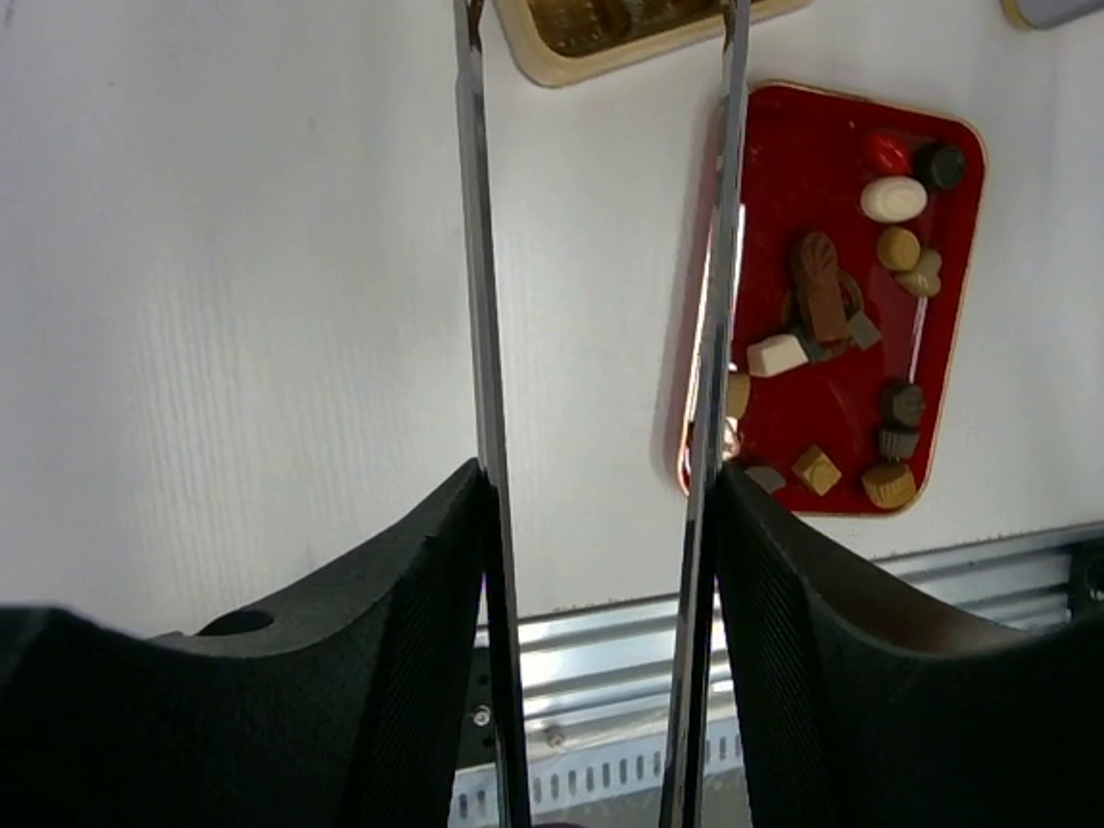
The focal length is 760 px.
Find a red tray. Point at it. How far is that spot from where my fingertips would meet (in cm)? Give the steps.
Where the fingertips would meet: at (599, 475), depth: about 14.9 cm
Red tray: at (803, 166), depth: about 42.6 cm
Forward = object depth - fingertip depth = 42.6 - 14.9 = 27.7 cm
Right of the fingertips: about 10.9 cm
Down from the fingertips: about -14.1 cm
Straight-line distance = sqrt(forward^2 + right^2 + down^2) = sqrt(27.7^2 + 10.9^2 + (-14.1)^2) = 32.9 cm
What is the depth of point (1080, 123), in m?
0.47
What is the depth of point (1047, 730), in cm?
3.8
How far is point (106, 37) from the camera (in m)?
0.33
